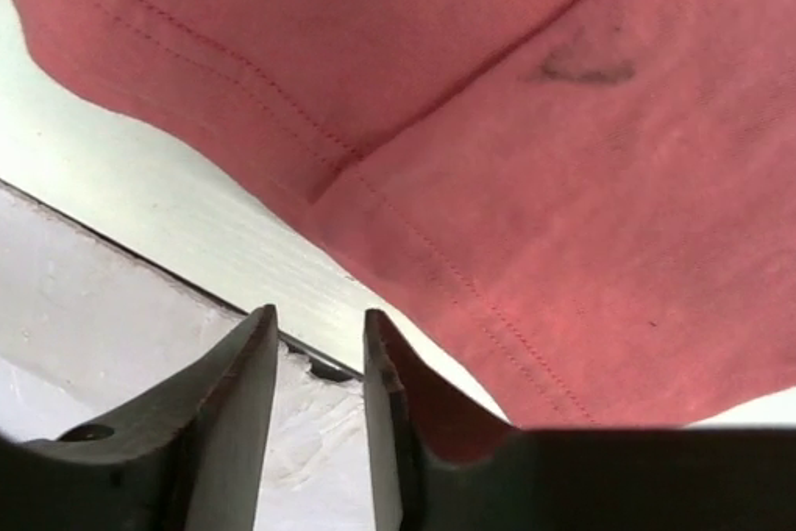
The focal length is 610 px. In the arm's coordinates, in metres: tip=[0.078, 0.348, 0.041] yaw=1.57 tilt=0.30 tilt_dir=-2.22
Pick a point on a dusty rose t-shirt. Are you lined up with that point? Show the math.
Dusty rose t-shirt: at (543, 99)
Where the gripper would land: (343, 263)
Gap right in the image ≈ 0.042 m
Gap up in the image ≈ 0.053 m
Image right, in the arm's axes = (cos(yaw), sin(yaw)) = (cos(1.57), sin(1.57)) = (0.001, 1.000)
Image up, in the arm's axes = (-sin(yaw), cos(yaw)) = (-1.000, 0.001)
Move = gap right × image right + gap up × image up = 0.042 × (0.001, 1.000) + 0.053 × (-1.000, 0.001) = (-0.053, 0.042) m
New position = tip + move = (0.078, 0.348) + (-0.053, 0.042) = (0.025, 0.390) m
Distance to move = √((-0.053)² + 0.042²) = 0.068 m
Lined up (within 0.02 m)? 0.068 ≥ 0.02, so no
